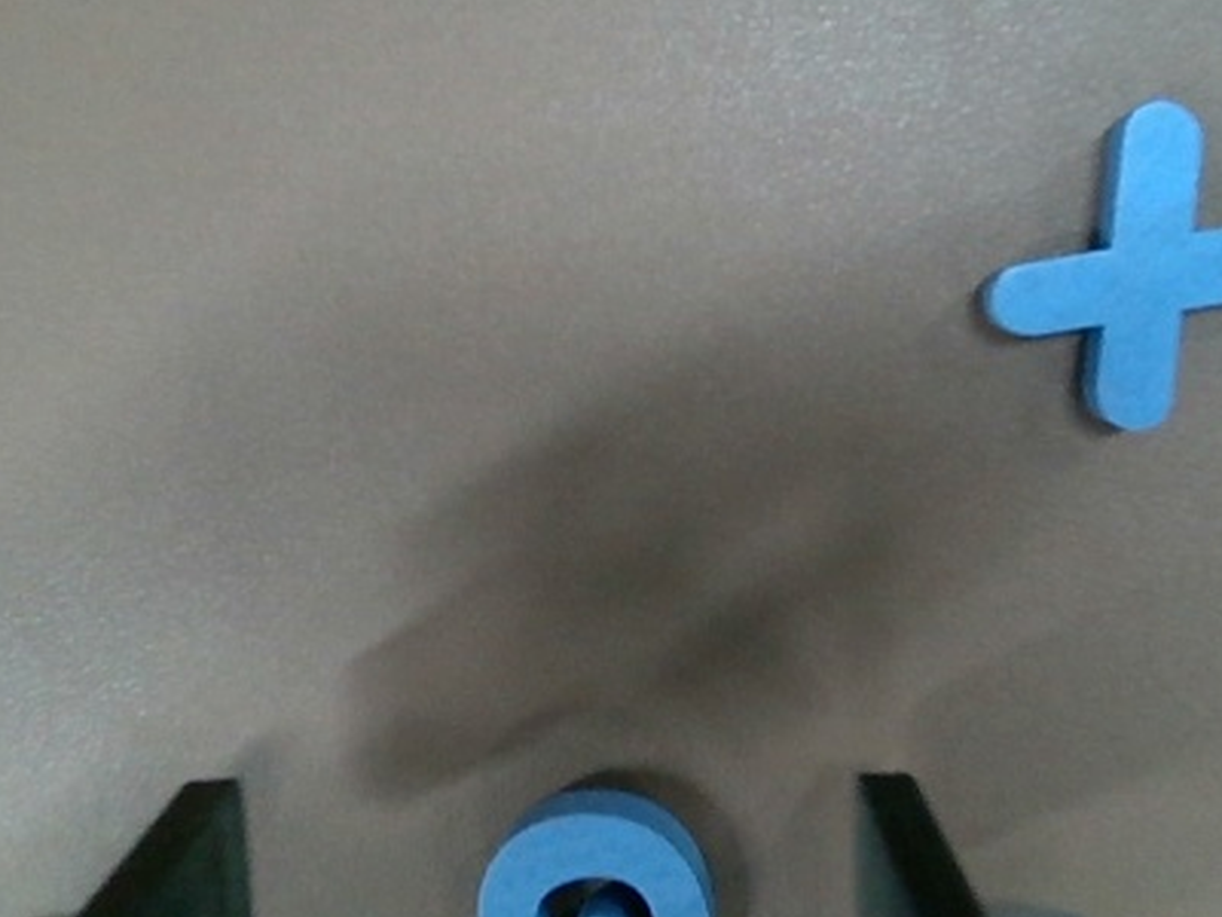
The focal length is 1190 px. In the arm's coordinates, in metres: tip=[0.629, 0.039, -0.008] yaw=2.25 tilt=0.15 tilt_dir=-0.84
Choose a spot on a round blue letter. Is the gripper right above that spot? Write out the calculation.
Round blue letter: pixel (597, 906)
Where the gripper would land: (551, 808)
Error right in the picture ≈ 0.007 m
Error up in the picture ≈ -0.011 m
Picture right, in the arm's axes = (cos(yaw), sin(yaw)) = (cos(2.25), sin(2.25)) = (-0.628, 0.778)
Picture up, in the arm's axes = (-sin(yaw), cos(yaw)) = (-0.778, -0.628)
Move = error right × picture right + error up × picture up = 0.007 × (-0.628, 0.778) + (-0.011) × (-0.778, -0.628) = (0.004, 0.012) m
Target = tip + move = (0.629, 0.039) + (0.004, 0.012) = (0.633, 0.051) m
Distance to move = √(0.004² + 0.012²) = 0.013 m
Lined up (within 0.02 m)? 0.013 < 0.02, so yes
